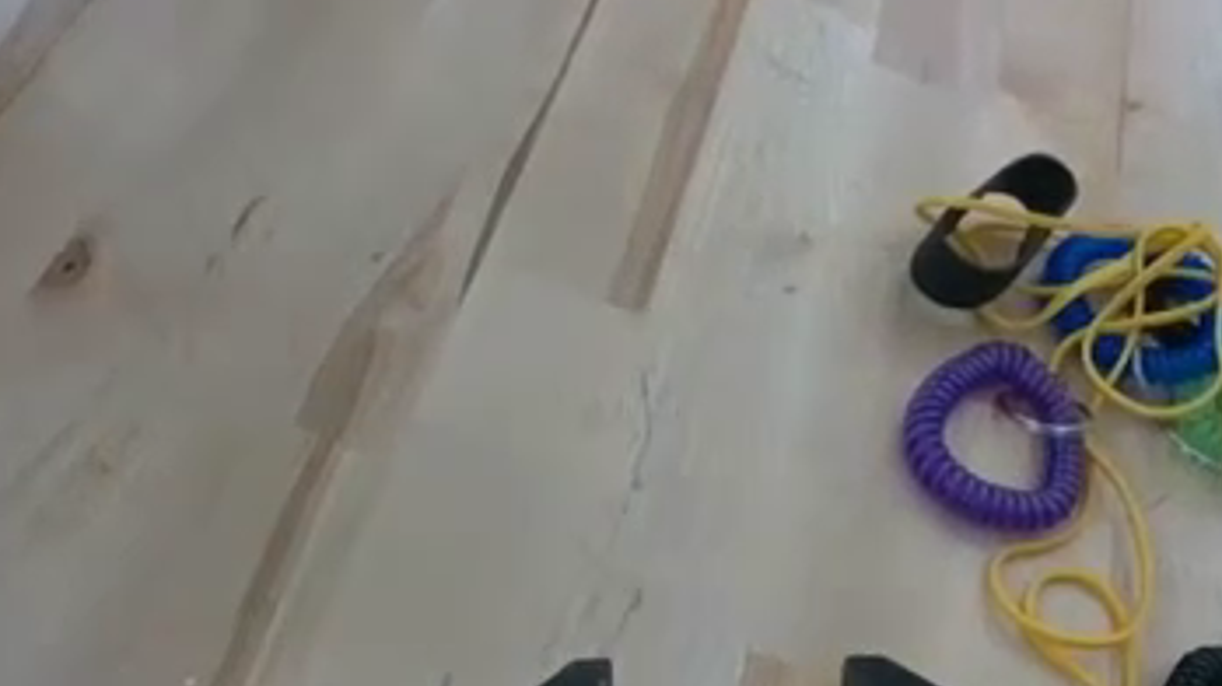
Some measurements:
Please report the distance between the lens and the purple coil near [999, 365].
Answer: About 30.3 cm from the camera.
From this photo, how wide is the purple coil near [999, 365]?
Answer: Around 4.9 cm across.
